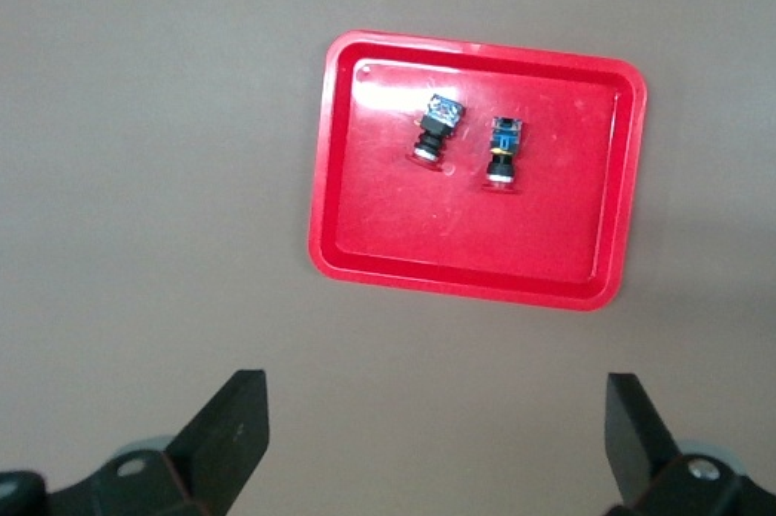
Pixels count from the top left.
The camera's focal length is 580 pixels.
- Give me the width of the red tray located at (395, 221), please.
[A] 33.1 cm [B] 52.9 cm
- A
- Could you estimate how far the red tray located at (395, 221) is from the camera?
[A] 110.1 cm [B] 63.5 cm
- B
